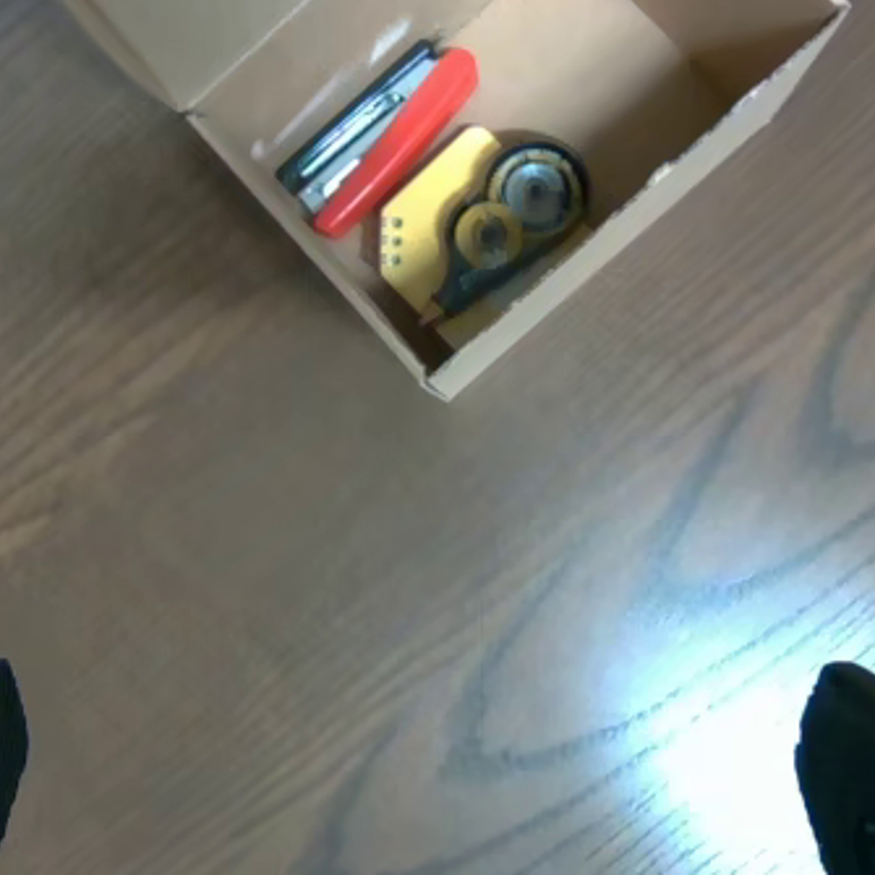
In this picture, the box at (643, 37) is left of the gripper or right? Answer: Right.
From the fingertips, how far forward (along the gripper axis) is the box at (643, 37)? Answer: Approx. 13.8 inches.
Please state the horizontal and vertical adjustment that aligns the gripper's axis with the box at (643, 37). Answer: 4.3 inches right / 2.1 inches up.
